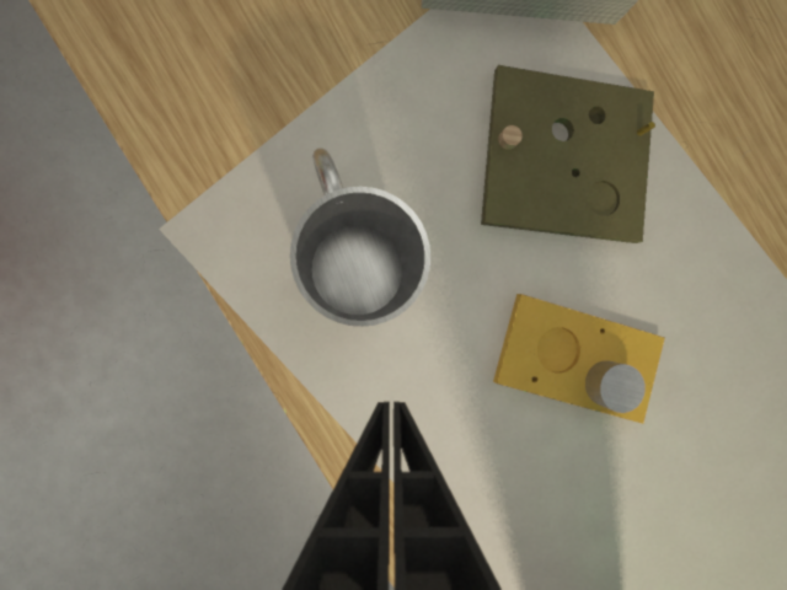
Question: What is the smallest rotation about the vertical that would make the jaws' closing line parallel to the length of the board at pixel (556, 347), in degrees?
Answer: 16

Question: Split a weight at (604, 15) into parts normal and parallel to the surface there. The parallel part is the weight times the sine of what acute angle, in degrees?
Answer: 90

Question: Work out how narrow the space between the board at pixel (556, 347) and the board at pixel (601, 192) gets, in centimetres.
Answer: 5.1

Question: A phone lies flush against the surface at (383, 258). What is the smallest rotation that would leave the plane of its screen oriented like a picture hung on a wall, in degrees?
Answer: 90

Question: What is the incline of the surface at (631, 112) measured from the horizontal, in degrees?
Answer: 0

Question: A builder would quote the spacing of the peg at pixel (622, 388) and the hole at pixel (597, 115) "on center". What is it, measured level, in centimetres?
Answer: 21.2

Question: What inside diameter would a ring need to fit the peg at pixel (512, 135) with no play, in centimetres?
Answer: 1.5

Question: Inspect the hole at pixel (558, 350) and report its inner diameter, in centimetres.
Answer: 3.6

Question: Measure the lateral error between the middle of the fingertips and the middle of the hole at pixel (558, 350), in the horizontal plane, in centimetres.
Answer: 15.0

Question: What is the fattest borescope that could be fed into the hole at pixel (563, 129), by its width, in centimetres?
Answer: 1.8

